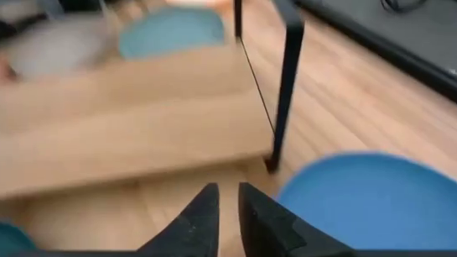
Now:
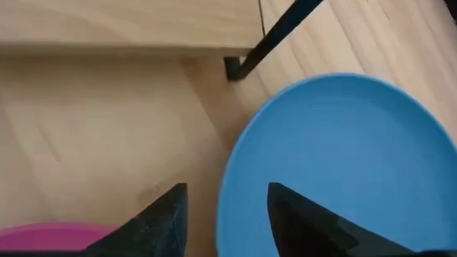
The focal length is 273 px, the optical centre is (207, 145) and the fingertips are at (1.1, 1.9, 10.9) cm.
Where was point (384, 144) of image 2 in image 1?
[395, 193]
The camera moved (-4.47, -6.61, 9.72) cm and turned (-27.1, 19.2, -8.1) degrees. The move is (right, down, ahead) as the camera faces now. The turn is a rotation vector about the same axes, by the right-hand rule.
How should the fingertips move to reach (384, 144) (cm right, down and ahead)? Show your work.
In image 1: (395, 193)
Lens distortion: small
With the camera's turn undone = (395, 193) rotated by (27.1, -19.2, 8.1) degrees = (284, 80)
Shift in x = 284 - 384 = -100 px
Pixels from centre = 284 - 207 = 77 px
Depth = (focal length * move right - pixels from centre * move ahead) / shift = (273 * (-4.47) - 77 * 9.72) / (-100) = (-1220.31 - 748.44) / (-100) = -1968.75 / (-100) = 19.7 cm
Right of the camera = (x - centre x) * depth / focal length = (384 - 207) * 19.7 / 273 = 12.8 cm
Down from the camera = (y - centre y) * depth / focal length = (144 - 145) * 19.7 / 273 = -0.1 cm
From the fingertips = (right, down, depth) - fingertips = (12.8, -0.1, 19.7) - (1.1, 1.9, 10.9) = (11.7, -2.0, 8.8) cm
If I closed now, would that point be between the fingertips? no
